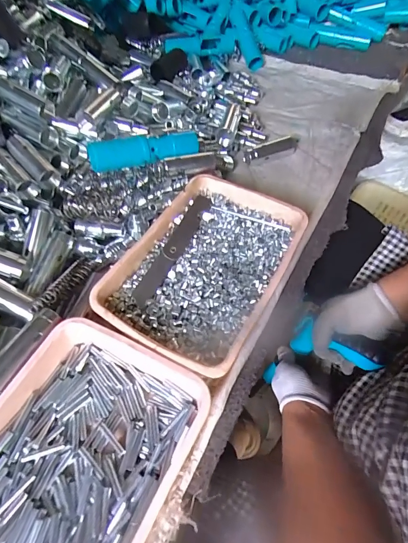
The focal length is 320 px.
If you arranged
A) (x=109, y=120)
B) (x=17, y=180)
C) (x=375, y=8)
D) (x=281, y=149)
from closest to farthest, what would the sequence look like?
(x=17, y=180) → (x=109, y=120) → (x=281, y=149) → (x=375, y=8)

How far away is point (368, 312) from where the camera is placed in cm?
41.6

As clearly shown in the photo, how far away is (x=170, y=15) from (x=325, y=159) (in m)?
0.445

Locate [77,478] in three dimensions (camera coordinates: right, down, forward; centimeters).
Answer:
(-9.1, 14.9, 23.4)

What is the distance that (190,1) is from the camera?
2.224 feet

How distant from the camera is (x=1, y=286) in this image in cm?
29.2

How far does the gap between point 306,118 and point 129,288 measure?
392 millimetres

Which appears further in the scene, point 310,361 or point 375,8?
point 375,8

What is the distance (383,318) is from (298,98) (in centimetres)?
37.4

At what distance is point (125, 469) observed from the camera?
0.235 meters

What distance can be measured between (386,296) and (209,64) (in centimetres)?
47.8

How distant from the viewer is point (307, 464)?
1.129 ft

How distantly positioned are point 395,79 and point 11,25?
0.578 m

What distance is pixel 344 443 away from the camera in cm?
36.3

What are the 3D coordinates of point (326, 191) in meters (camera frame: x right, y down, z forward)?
(0.156, -0.102, 0.412)

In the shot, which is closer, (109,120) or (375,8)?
(109,120)

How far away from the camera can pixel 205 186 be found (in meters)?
0.372

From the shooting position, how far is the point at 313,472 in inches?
13.24

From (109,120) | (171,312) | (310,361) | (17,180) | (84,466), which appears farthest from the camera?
(310,361)

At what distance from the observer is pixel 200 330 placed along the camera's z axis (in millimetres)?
286

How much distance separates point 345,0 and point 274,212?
58.9cm

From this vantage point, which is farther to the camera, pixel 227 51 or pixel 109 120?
pixel 227 51

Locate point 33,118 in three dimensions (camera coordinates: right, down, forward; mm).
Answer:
(-193, -173, 366)
